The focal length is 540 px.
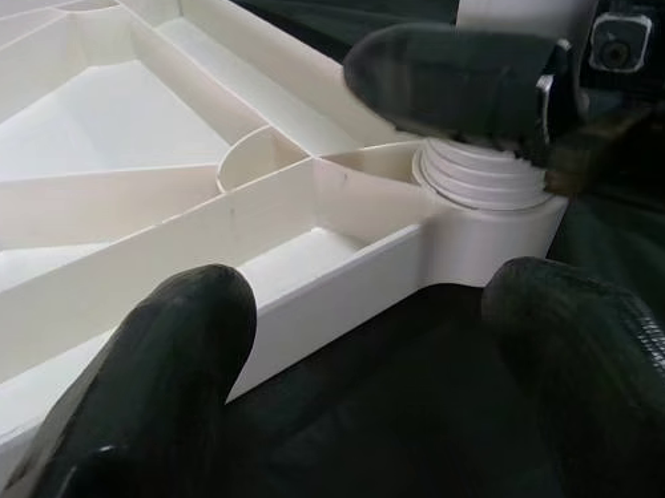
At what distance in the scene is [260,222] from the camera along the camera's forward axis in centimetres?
19.0

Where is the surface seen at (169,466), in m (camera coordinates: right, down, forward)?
(-0.019, 0.025, 0.061)

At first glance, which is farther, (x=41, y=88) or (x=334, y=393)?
(x=41, y=88)

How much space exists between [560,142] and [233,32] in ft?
0.842

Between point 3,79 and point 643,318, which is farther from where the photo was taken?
point 3,79

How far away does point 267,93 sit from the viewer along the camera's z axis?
0.293 metres

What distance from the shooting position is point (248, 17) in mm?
298

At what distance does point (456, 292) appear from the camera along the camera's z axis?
0.189 metres

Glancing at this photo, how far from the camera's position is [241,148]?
196 millimetres

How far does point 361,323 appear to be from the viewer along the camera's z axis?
18.1cm

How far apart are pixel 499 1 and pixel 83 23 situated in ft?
0.895

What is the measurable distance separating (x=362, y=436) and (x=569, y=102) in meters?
0.101

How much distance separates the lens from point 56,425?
2.29 inches

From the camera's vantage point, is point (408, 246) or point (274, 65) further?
point (274, 65)

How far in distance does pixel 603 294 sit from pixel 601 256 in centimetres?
13.9

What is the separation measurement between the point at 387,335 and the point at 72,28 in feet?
0.864

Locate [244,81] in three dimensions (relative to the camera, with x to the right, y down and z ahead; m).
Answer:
(-0.050, -0.094, 0.306)

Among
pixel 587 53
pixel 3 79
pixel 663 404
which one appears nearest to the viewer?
pixel 663 404

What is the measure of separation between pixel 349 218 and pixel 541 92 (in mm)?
97

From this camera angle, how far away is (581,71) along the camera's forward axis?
120 millimetres

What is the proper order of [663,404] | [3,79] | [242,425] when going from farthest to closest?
1. [3,79]
2. [242,425]
3. [663,404]

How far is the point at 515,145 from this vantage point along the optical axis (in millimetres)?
121

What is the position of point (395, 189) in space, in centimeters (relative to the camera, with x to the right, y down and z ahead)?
(2.0, -1.9, 17.4)
